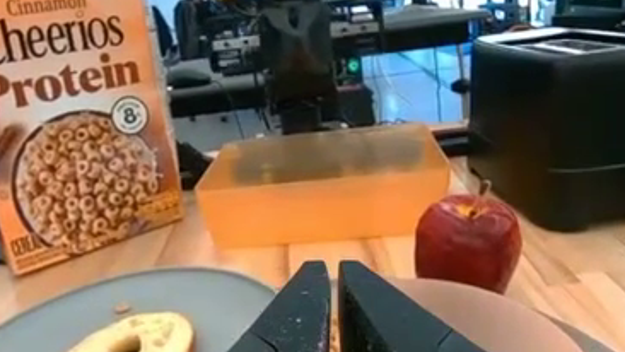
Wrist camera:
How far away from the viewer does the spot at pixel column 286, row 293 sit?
0.087 m.

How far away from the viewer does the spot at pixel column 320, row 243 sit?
0.559 m.

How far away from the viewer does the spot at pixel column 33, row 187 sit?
0.555 m.

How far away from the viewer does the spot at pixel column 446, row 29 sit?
1.192 m.

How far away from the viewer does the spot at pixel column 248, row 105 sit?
1.195 m.

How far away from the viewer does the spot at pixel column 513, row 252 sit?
0.375 m.

